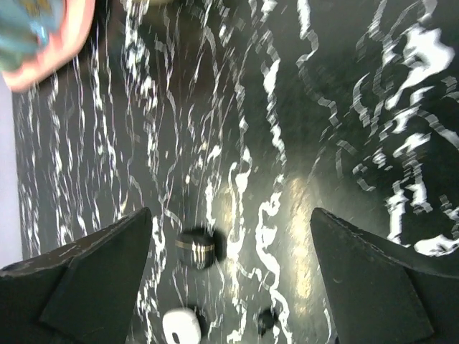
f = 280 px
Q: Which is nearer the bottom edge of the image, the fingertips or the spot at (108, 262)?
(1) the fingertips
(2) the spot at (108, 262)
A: (2) the spot at (108, 262)
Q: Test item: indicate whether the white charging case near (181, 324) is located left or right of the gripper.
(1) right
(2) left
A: (2) left
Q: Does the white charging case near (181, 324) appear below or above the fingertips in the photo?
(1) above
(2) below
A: (2) below
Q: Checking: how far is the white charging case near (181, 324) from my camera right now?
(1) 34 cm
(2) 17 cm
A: (1) 34 cm
